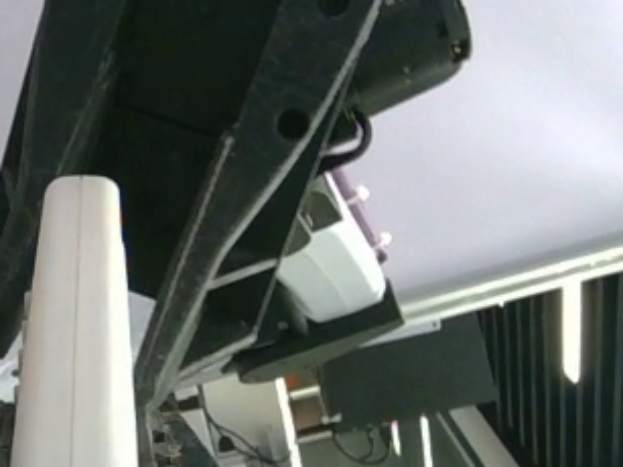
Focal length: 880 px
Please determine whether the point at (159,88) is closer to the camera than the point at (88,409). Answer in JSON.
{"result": false}
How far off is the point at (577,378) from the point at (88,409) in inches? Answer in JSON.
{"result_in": 173.5}
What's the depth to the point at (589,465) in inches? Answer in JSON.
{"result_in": 171.2}
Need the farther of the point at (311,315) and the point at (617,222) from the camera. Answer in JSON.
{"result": "point at (617,222)"}
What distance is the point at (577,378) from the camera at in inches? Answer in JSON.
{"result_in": 169.3}
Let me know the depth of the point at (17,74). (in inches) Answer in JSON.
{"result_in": 31.4}
